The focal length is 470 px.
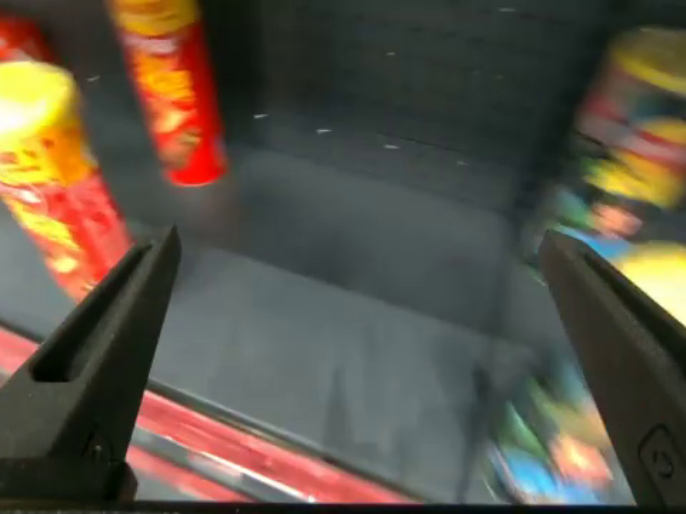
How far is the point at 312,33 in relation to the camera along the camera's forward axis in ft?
1.414

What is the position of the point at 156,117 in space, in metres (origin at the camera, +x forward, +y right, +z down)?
(0.435, -0.177, -0.132)

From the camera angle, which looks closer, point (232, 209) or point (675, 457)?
point (675, 457)

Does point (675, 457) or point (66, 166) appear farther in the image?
point (66, 166)

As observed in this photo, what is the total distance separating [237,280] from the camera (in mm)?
427

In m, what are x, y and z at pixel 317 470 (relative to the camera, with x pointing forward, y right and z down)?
(0.339, -0.018, 0.156)

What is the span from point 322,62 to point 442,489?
38.2cm

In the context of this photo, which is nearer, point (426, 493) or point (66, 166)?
point (66, 166)

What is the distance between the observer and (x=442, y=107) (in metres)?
0.442

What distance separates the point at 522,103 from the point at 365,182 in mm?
169

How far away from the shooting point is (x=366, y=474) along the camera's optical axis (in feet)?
1.095

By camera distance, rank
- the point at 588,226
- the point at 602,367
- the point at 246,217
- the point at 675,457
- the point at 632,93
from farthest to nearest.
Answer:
the point at 246,217 → the point at 588,226 → the point at 632,93 → the point at 602,367 → the point at 675,457

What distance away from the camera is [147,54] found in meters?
0.385

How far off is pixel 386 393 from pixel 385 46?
30.2 cm

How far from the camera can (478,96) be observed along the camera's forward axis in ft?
1.390

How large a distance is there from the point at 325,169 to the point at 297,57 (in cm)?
11.6

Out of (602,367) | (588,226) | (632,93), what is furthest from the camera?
(588,226)

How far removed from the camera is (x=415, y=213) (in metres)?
0.480

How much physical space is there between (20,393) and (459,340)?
1.194 feet

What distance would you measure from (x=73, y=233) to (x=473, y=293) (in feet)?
1.076

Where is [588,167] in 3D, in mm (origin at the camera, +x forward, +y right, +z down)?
(363, 189, -69)

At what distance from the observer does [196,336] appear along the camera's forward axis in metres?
0.392

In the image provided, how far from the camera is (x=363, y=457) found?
1.111ft
